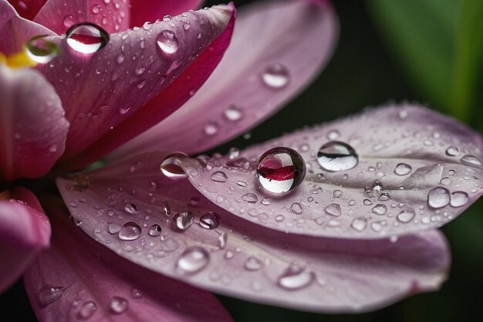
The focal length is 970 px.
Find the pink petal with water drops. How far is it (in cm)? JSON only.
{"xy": [242, 245], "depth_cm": 8.7}
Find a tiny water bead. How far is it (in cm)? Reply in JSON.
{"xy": [281, 170], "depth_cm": 9.3}
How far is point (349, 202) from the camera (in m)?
0.090
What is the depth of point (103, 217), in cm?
9.1
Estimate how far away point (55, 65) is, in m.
0.086
